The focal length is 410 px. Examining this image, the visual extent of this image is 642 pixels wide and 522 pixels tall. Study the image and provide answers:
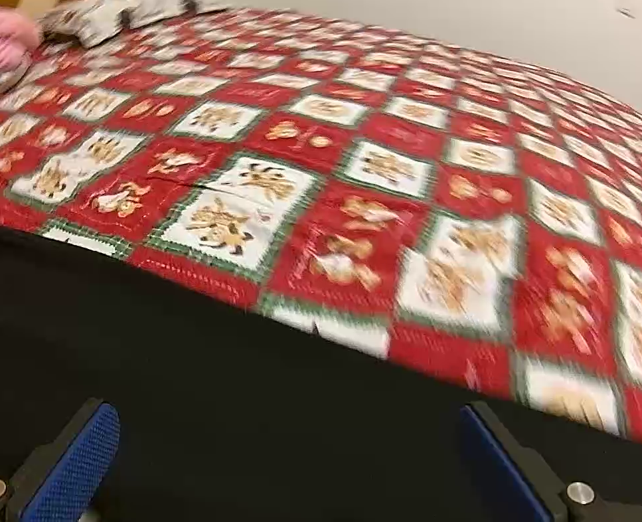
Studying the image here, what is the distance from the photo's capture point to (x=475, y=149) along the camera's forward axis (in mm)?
476

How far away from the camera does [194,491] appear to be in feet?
0.480

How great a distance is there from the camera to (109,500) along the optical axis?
137mm

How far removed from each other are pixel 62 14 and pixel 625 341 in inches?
48.56

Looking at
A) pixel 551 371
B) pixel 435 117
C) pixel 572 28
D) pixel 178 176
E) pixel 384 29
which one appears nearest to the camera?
pixel 551 371

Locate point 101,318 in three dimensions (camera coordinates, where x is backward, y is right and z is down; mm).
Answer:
(-213, -128, 33)

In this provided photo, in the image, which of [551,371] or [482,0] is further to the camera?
[482,0]

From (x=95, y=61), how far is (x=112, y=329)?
0.673m

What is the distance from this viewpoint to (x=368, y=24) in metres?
1.127

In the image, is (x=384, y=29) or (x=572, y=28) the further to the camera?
(x=572, y=28)

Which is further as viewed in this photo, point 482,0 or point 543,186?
point 482,0

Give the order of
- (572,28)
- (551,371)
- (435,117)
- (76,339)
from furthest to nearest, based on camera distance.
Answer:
(572,28)
(435,117)
(551,371)
(76,339)

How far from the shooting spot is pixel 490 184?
0.404m

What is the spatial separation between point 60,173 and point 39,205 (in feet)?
0.186

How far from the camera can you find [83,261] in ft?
0.802

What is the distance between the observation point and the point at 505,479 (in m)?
0.079

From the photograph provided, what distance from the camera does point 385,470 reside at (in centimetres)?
17.0

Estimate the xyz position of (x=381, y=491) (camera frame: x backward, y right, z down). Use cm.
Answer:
(-16.0, 2.9, 10.2)

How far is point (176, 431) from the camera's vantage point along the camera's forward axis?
168 millimetres

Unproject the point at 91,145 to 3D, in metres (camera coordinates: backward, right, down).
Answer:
(-0.383, -0.247, -0.131)

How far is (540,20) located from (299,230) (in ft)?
6.722

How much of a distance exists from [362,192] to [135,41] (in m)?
0.731

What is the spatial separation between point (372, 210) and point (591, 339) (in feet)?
0.687
